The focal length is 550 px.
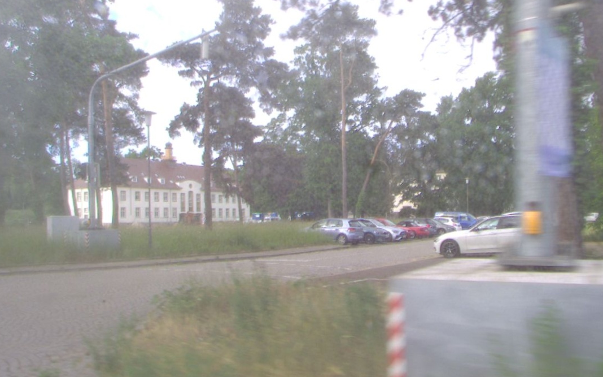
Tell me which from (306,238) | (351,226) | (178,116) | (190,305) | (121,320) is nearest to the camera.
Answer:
(190,305)

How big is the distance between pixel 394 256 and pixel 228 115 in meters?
16.4

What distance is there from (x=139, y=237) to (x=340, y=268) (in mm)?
10928

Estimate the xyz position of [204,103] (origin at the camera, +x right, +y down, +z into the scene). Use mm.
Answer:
(-6414, -5361, 37245)

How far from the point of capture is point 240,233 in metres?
24.9

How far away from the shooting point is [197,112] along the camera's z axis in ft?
121

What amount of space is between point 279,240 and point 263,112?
13.3 m

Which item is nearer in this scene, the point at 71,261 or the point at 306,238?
the point at 71,261

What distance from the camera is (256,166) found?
32.6 metres

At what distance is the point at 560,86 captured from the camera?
3.28 metres

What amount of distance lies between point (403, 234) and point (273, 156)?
9716 millimetres

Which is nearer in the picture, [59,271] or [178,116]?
[59,271]

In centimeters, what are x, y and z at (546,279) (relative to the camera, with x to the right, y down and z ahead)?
(131, 47, 289)

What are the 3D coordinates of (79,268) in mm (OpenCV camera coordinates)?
(-7235, 2534, 18311)

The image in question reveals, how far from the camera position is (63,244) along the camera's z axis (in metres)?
19.9

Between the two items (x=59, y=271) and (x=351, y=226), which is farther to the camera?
(x=351, y=226)

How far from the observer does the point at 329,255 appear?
73.6 ft

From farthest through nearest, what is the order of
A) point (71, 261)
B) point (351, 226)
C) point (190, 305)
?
point (351, 226)
point (71, 261)
point (190, 305)

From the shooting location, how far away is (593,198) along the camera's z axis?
19.7ft

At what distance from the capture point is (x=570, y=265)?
304 cm

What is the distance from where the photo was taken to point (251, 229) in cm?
2565

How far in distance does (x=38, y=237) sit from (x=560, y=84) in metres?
20.3

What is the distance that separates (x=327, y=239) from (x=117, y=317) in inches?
849
